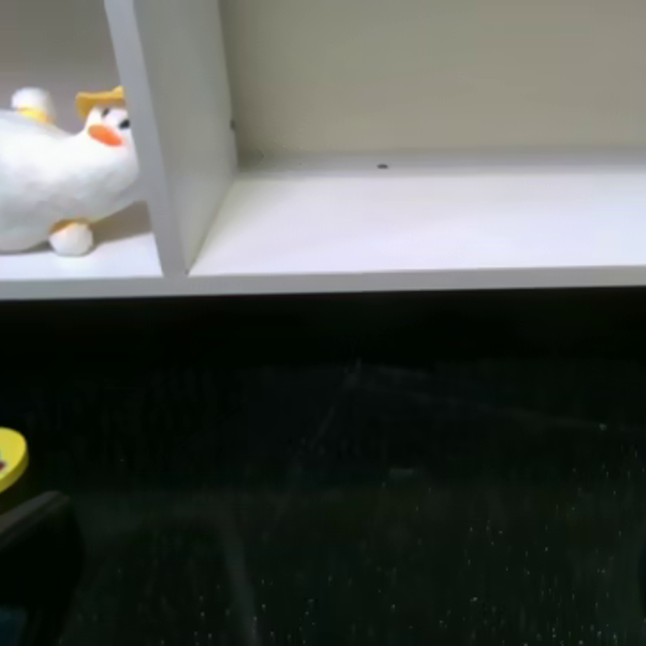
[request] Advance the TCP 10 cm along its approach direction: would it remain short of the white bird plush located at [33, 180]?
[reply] Yes
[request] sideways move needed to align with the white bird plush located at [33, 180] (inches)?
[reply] Roughly 7.0 in left.
